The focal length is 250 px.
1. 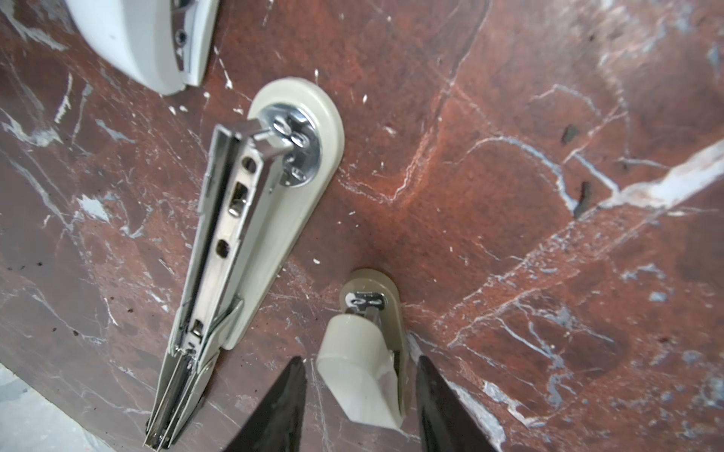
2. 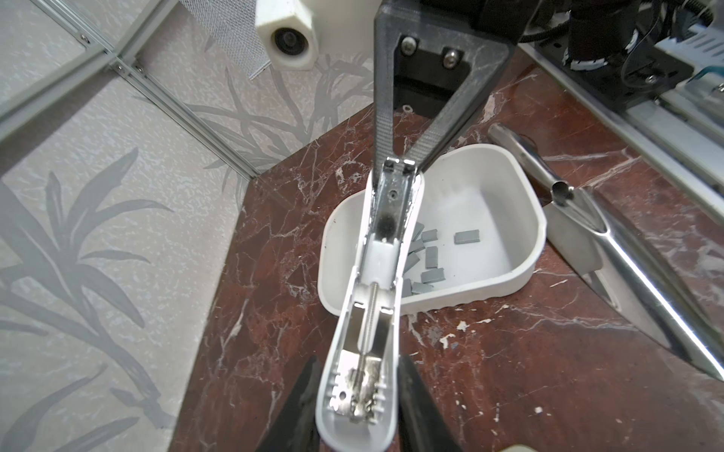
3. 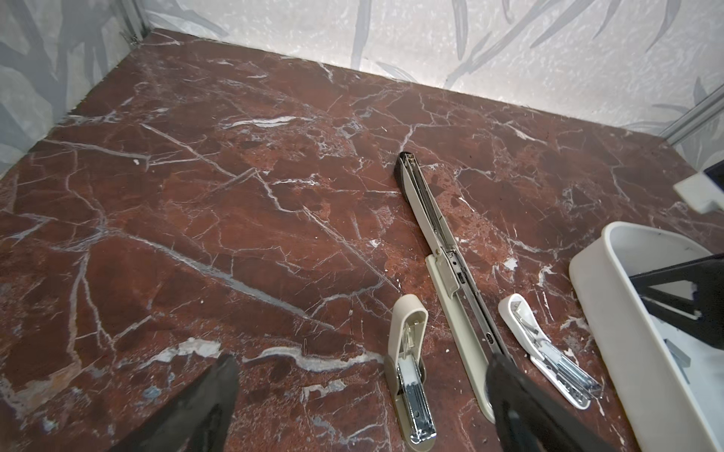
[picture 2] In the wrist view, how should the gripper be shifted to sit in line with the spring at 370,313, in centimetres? right: 0.5 / up: 1.4
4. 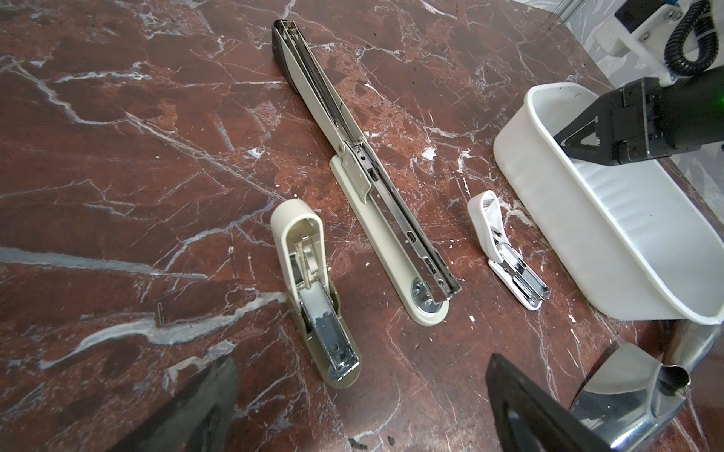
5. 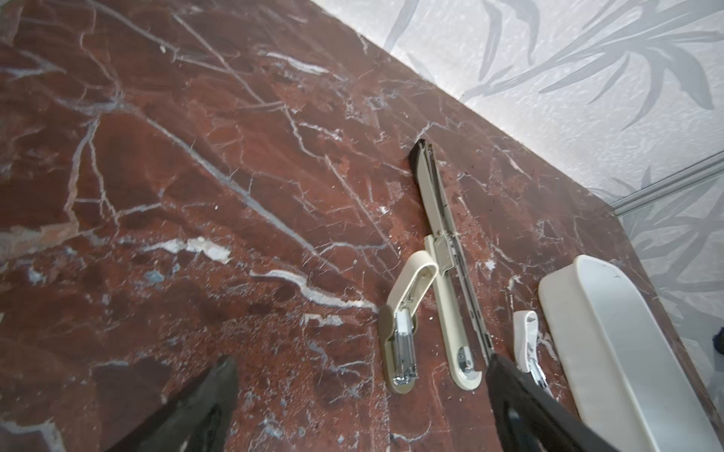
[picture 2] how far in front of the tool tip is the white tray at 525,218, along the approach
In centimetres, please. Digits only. 16.0
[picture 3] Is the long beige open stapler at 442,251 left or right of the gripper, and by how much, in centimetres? right: 9.0
